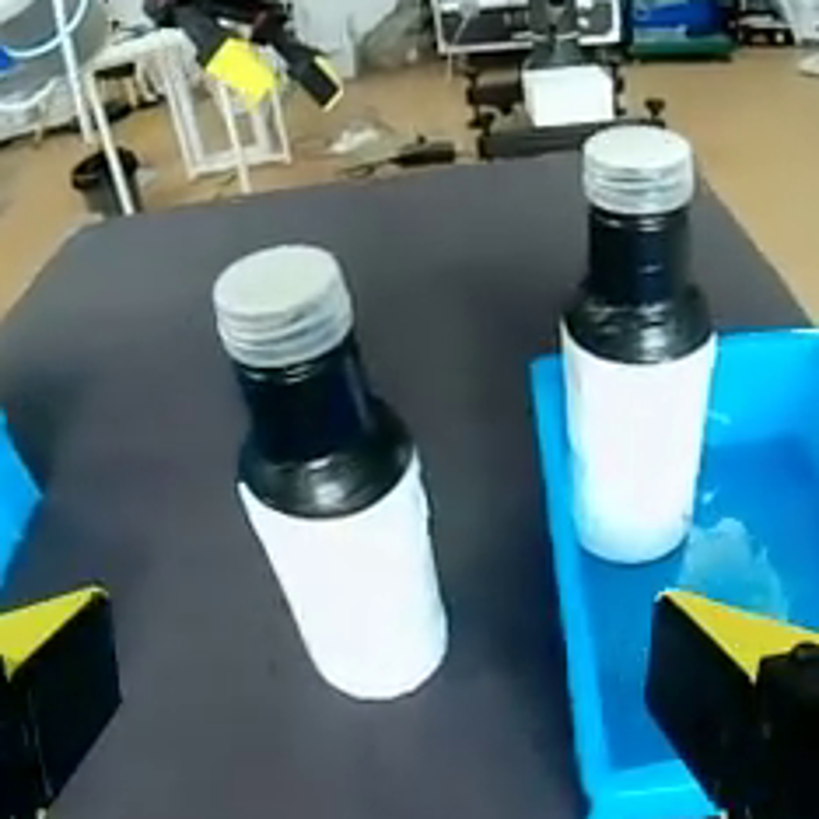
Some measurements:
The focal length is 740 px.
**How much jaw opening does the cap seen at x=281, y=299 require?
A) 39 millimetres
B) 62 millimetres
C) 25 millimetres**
A

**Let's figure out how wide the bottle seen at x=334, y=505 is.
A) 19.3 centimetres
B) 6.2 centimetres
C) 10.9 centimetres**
B

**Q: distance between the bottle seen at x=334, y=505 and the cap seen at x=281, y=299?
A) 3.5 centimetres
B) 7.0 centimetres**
B

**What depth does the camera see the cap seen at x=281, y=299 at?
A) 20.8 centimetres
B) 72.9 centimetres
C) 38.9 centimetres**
A

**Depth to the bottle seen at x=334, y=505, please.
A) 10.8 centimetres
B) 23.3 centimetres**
B

